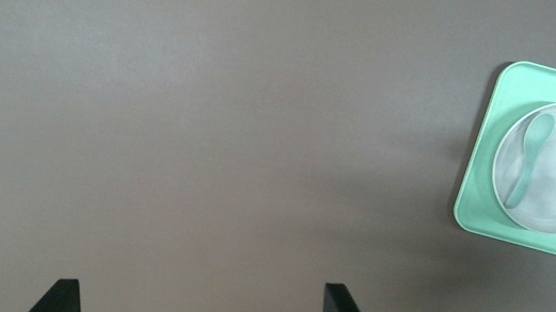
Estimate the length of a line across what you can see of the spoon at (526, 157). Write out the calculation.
Actual size ~ 14.8 cm
Edges: (506, 206), (546, 113)
Apparent size = sqrt((546 - 506)**2 + (206 - 113)**2) = 101 px
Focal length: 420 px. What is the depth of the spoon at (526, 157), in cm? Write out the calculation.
Distance from the camera = focal length * actual size / apparent size = 420 * 14.8 / 101 = 61.5 cm
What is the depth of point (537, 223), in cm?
61.6
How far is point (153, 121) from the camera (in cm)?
62.9
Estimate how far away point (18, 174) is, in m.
0.641
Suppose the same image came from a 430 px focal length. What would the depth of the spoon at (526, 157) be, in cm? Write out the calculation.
Distance from the camera = focal length * actual size / apparent size = 430 * 14.8 / 101 = 63.0 cm
